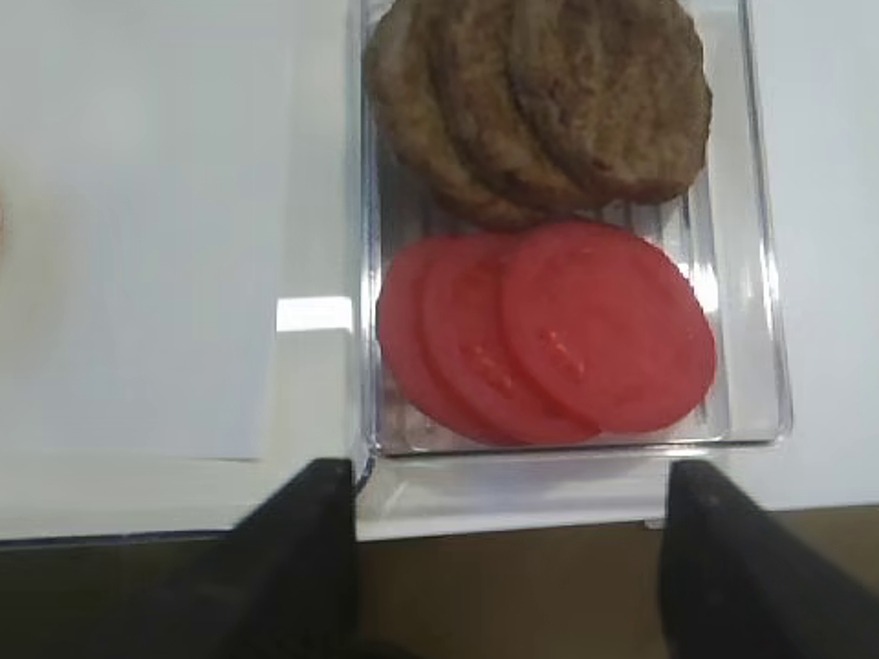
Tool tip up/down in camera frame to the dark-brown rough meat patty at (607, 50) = up
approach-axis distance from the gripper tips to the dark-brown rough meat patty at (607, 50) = 21.9cm
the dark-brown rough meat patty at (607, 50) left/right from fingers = 3.3cm right
